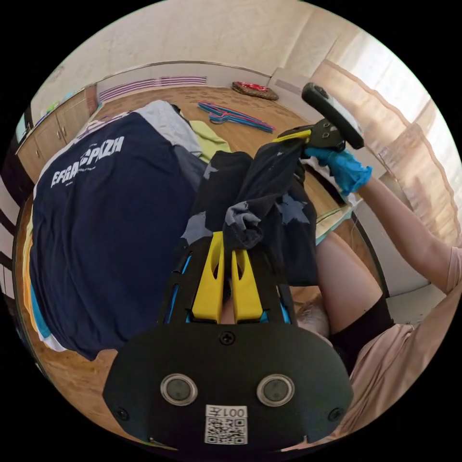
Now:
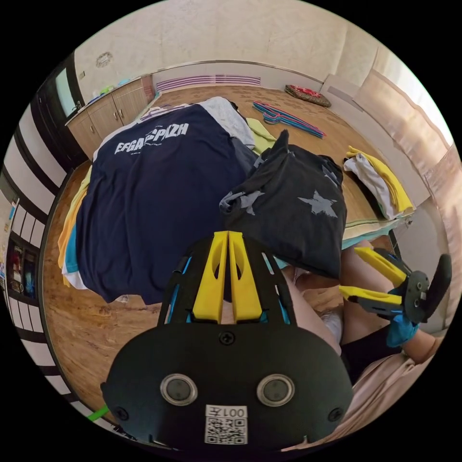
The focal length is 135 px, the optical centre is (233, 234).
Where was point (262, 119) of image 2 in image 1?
[207, 119]
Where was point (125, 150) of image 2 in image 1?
[61, 180]
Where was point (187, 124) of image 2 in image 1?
[122, 137]
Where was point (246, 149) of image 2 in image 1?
[192, 157]
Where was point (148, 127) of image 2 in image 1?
[83, 147]
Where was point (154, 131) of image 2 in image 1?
[88, 152]
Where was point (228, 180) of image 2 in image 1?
[174, 202]
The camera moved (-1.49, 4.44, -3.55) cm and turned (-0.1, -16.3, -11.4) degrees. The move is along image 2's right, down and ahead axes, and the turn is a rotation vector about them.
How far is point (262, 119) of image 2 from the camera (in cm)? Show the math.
Same point in image 1: (207, 119)
Lens distortion: too large to triangulate
Estimated depth: about 53.4 cm
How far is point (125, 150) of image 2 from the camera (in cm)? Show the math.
Same point in image 1: (61, 180)
Lens distortion: too large to triangulate
Estimated depth: about 30.5 cm
